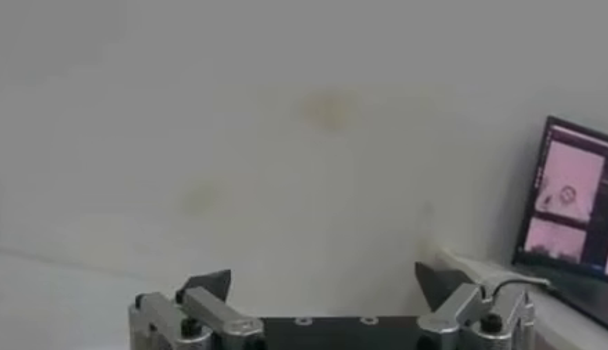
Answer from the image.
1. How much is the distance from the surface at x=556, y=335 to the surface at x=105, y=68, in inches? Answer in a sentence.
The straight-line distance between the surface at x=556, y=335 and the surface at x=105, y=68 is 25.4 in.
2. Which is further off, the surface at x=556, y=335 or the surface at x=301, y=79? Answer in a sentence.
Between the surface at x=556, y=335 and the surface at x=301, y=79, the object deeper in the scene is the surface at x=301, y=79.
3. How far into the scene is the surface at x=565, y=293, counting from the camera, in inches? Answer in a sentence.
The surface at x=565, y=293 lies at roughly 24.0 in from the camera.
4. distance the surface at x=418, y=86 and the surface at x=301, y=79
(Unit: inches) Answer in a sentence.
The actual distance between the surface at x=418, y=86 and the surface at x=301, y=79 is close to 7.3 in.
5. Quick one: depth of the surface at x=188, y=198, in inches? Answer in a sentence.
The distance from the camera to the surface at x=188, y=198 is 26.6 in.
